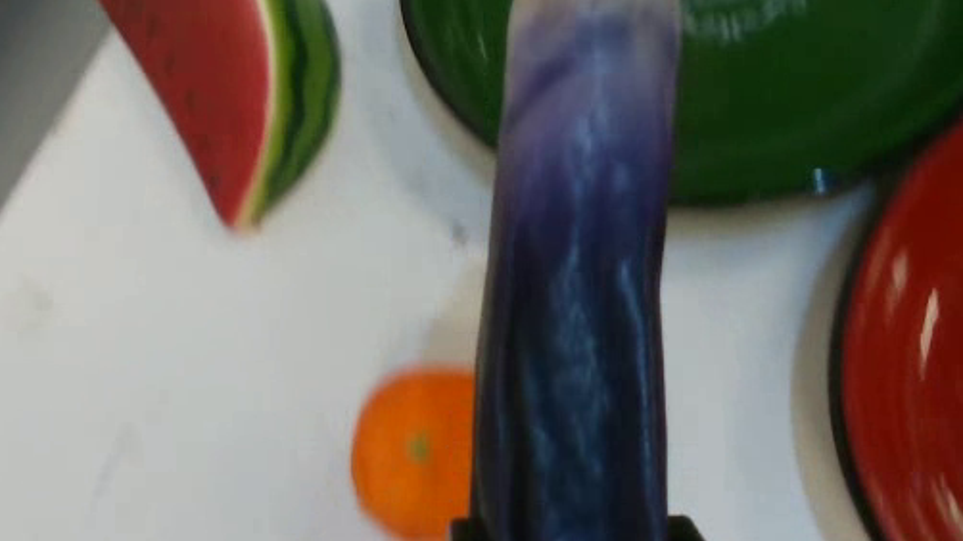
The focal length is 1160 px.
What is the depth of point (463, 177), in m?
0.450
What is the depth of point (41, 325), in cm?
48.7
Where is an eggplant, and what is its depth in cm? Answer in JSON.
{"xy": [578, 304], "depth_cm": 16.0}
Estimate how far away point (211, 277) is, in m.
0.470
